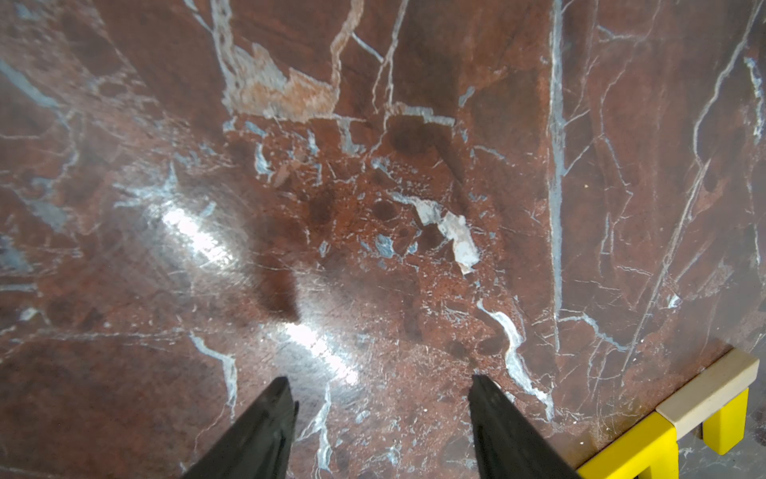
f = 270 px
For pointing straight at the yellow block @ (642, 454), is the needed shift up or down in the camera frame? down
The yellow block @ (642, 454) right of the gripper? Write 1 for yes and 0 for no. 1
From the fingertips, how far forward (along the gripper axis) is the yellow block @ (642, 454) in m? Just the number. 0.057
